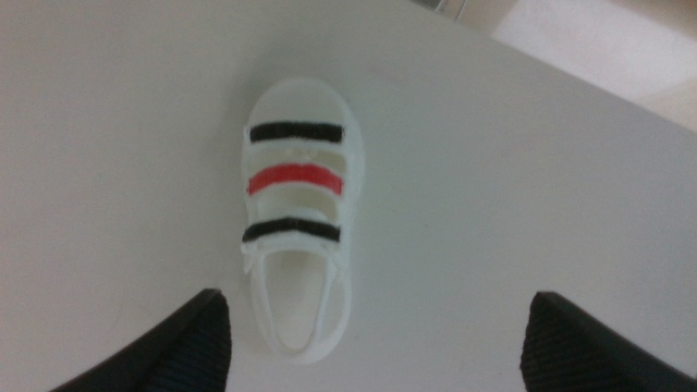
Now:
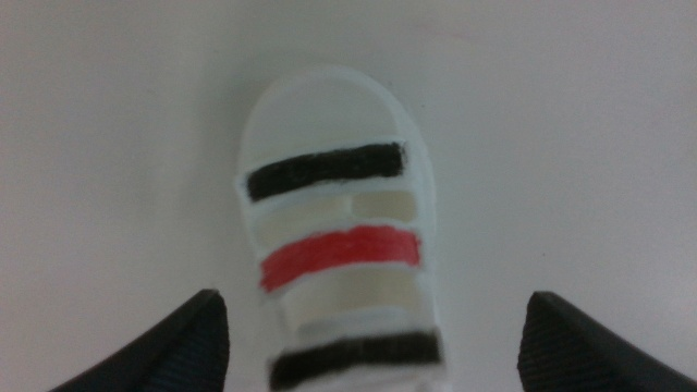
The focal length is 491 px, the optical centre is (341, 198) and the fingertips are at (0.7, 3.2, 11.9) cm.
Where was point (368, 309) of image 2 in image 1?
[305, 208]
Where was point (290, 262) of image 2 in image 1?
[266, 177]
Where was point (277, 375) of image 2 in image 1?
[246, 234]
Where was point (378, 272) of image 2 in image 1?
[316, 193]
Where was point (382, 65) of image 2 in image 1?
[347, 88]
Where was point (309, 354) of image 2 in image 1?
[266, 224]
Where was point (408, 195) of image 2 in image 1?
[342, 158]
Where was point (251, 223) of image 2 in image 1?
[247, 157]
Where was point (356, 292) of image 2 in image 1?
[300, 198]
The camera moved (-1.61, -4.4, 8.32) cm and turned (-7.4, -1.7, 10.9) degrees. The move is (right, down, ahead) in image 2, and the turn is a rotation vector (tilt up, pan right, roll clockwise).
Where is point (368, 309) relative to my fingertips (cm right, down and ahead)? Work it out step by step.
Match in image 1: (305, 208)
Lens distortion: small
With the camera's turn undone = (305, 208) rotated by (7.4, 1.7, -10.9) degrees = (316, 150)
Parallax in y = 150 - 309 = -159 px
Pixels from centre = 150 - 198 = -48 px
Depth = (focal length · move down - pixels from centre · move ahead) / parallax = (491 · (-4.4) - (-48) · 8.32) / (-159) = (-2160.4 - (-399.36)) / (-159) = -1761.04 / (-159) = 11.1 cm
Right of the camera = (x - centre x) · depth / focal length = (368 - 341) · 11.1 / 491 = 0.6 cm
Down from the camera = (y - centre y) · depth / focal length = (309 - 198) · 11.1 / 491 = 2.5 cm
From the fingertips = (right, down, depth) - fingertips = (0.6, 2.5, 11.1) - (0.7, 3.2, 11.9) = (-0.1, -0.7, -0.8) cm
If I closed now, would that point be between the fingertips? yes
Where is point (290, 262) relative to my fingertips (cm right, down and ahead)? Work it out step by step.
Match in image 1: (266, 177)
Lens distortion: small
With the camera's turn undone = (266, 177) rotated by (7.4, 1.7, -10.9) degrees = (271, 127)
Parallax in y = 127 - 262 = -135 px
Pixels from centre = 127 - 198 = -71 px
Depth = (focal length · move down - pixels from centre · move ahead) / parallax = (491 · (-4.4) - (-71) · 8.32) / (-135) = (-2160.4 - (-590.72)) / (-135) = -1569.68 / (-135) = 11.6 cm
Right of the camera = (x - centre x) · depth / focal length = (290 - 341) · 11.6 / 491 = -1.2 cm
Down from the camera = (y - centre y) · depth / focal length = (262 - 198) · 11.6 / 491 = 1.5 cm
From the fingertips = (right, down, depth) - fingertips = (-1.2, 1.5, 11.6) - (0.7, 3.2, 11.9) = (-1.9, -1.7, -0.3) cm
If I closed now, would that point be between the fingertips? maybe
